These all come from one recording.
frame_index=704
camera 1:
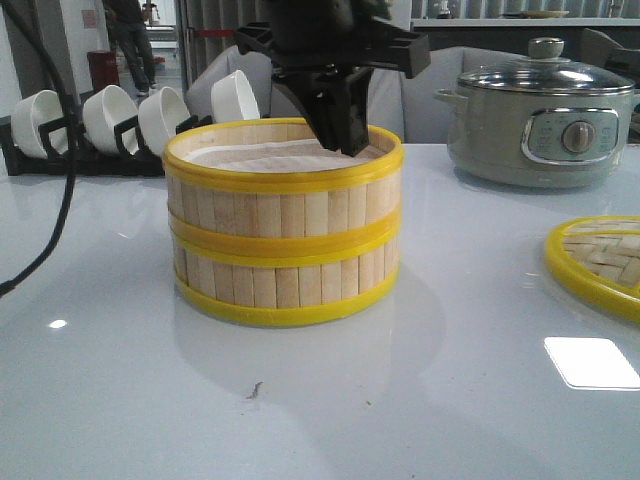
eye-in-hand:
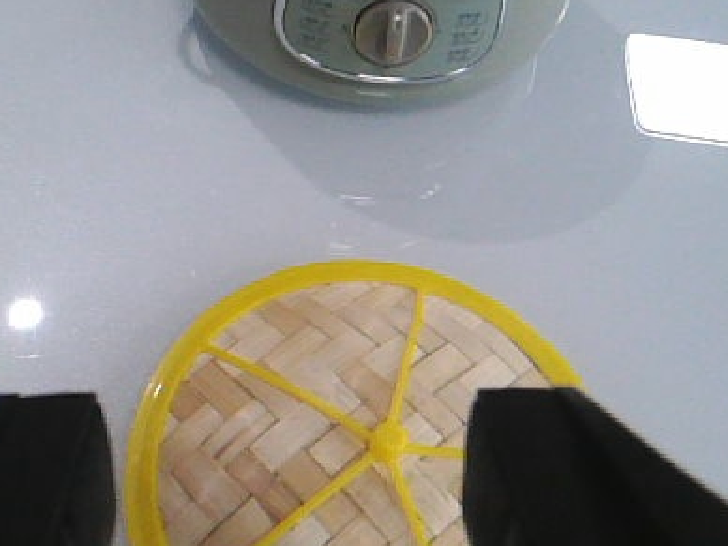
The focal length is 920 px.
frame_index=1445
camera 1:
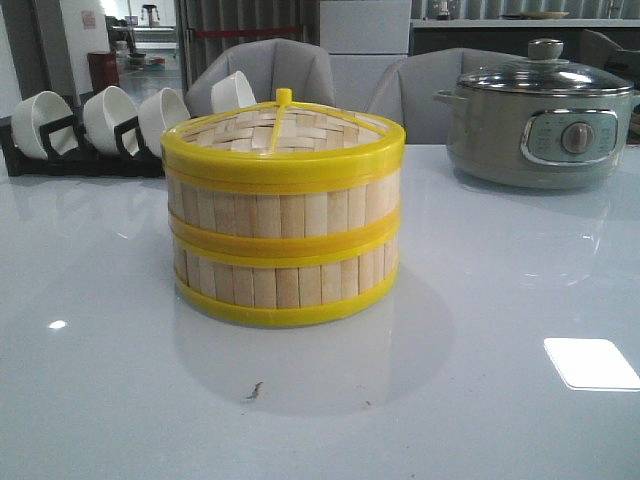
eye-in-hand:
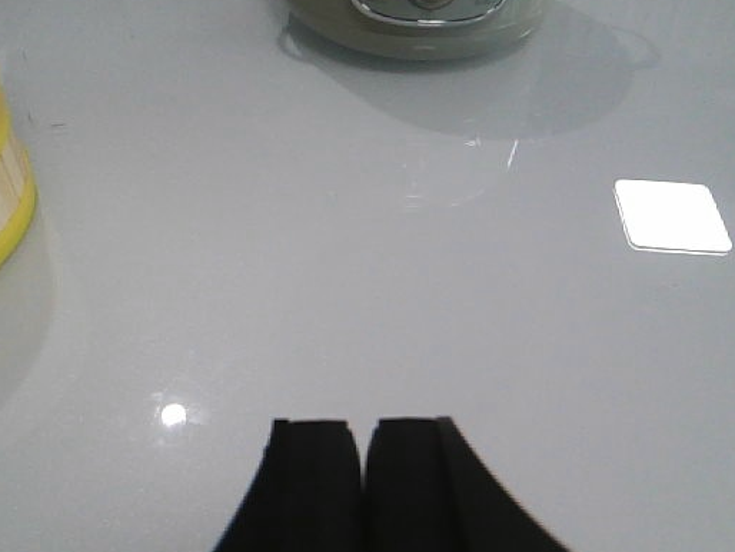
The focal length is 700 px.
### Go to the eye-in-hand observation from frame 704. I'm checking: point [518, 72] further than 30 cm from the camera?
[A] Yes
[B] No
[A]

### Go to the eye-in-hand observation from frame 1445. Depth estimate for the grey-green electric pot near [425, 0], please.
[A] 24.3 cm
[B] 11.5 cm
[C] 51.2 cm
[C]

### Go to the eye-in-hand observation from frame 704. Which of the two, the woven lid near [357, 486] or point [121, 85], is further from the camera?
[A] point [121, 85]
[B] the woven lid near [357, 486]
[A]

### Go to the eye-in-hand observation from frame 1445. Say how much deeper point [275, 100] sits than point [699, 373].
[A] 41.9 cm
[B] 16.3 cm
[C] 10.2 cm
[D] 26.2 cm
[B]

